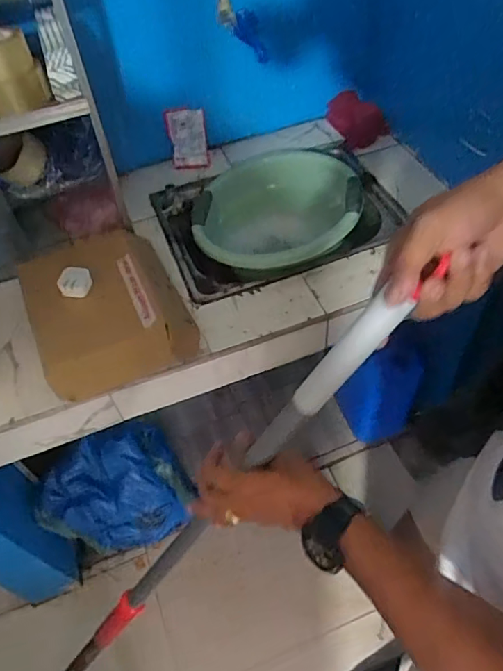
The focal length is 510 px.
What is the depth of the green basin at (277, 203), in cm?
111.7
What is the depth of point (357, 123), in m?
1.187
